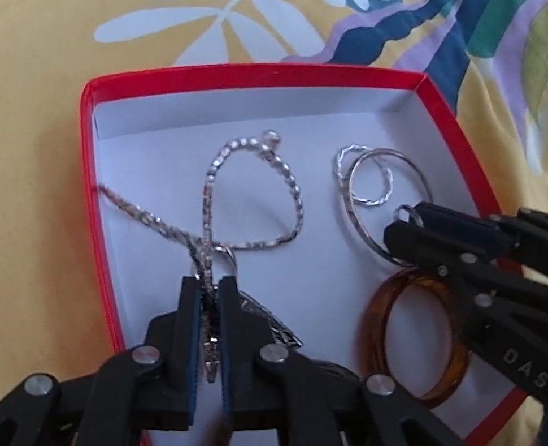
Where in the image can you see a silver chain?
[208, 262]

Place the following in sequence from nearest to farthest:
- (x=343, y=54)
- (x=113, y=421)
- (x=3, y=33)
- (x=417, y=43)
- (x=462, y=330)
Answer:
1. (x=113, y=421)
2. (x=462, y=330)
3. (x=3, y=33)
4. (x=343, y=54)
5. (x=417, y=43)

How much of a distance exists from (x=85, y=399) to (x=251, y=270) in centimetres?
9.7

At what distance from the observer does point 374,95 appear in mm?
197

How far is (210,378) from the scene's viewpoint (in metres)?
0.124

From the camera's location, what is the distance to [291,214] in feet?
0.546

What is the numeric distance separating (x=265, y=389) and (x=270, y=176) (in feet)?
0.381

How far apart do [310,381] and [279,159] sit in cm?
12.4

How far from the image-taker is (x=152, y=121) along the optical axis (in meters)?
0.150

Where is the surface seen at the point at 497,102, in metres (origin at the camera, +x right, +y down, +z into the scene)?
(0.211, -0.101, 0.256)

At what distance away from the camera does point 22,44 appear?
14.8 cm

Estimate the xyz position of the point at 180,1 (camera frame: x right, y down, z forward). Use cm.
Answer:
(-5.9, -15.2, 19.8)

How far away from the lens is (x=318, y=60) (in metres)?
0.217

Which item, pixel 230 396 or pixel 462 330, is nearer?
pixel 230 396

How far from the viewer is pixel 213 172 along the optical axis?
6.21 inches

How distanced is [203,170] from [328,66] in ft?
0.272

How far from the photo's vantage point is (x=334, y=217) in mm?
174

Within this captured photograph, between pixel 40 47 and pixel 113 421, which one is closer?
pixel 113 421
